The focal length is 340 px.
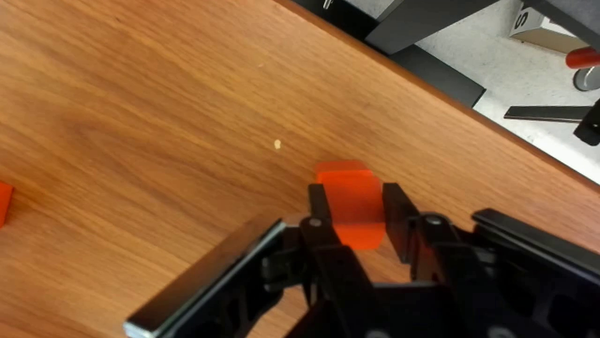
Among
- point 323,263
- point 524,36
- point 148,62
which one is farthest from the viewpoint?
point 524,36

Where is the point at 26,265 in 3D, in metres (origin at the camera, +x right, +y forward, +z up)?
(-0.184, 0.231, -0.064)

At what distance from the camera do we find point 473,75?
1.102 meters

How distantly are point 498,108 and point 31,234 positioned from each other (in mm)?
1245

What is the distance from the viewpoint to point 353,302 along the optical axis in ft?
0.261

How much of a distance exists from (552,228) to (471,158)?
0.076 metres

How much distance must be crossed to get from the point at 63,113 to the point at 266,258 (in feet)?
0.581

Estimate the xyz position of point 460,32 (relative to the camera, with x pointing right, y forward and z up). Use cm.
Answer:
(50.0, 107.4, 43.1)

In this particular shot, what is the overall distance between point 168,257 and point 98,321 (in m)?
0.073

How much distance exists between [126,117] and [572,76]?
1.347 m

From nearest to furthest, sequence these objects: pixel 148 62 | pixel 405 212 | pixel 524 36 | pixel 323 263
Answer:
pixel 323 263 → pixel 405 212 → pixel 148 62 → pixel 524 36

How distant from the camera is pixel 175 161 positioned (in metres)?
0.218

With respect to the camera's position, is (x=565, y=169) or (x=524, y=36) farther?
(x=524, y=36)

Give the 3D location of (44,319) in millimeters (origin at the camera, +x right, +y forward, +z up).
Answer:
(-179, 240, -104)

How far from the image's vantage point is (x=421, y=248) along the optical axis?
4.67 inches

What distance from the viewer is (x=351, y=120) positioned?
217 millimetres

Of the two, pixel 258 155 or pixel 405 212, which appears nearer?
pixel 405 212

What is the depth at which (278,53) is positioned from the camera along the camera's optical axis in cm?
20.9

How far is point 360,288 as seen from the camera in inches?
3.33

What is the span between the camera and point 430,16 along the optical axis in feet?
1.876

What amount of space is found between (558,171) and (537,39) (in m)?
1.033

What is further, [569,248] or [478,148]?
[478,148]

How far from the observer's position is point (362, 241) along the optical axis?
0.170 meters
